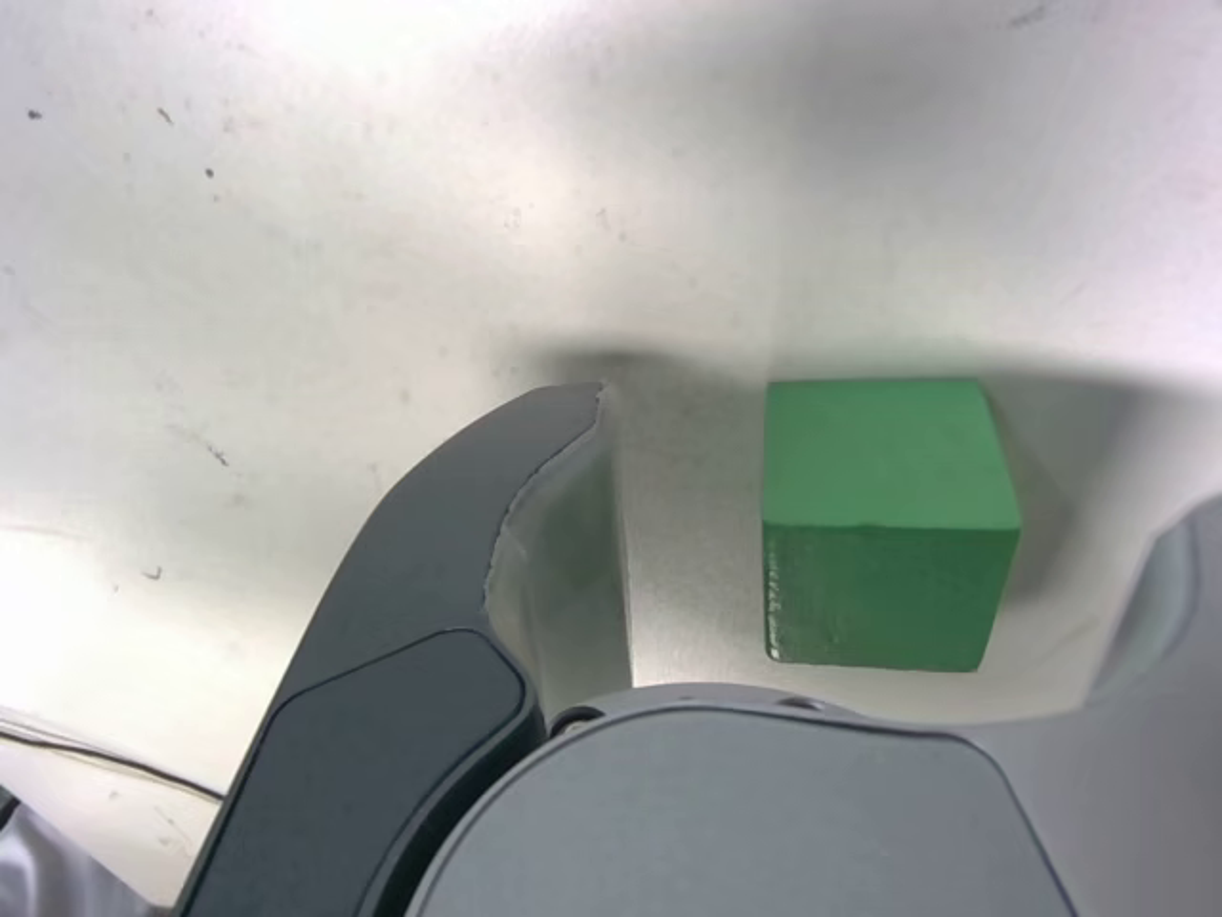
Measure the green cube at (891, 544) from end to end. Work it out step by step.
Physical size ≈ 5.4 cm
Opposite edges: (891, 381), (891, 667)
Size in the image = 667 - 381 = 286 px
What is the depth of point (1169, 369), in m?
0.132
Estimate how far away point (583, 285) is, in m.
0.142
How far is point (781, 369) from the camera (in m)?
0.147
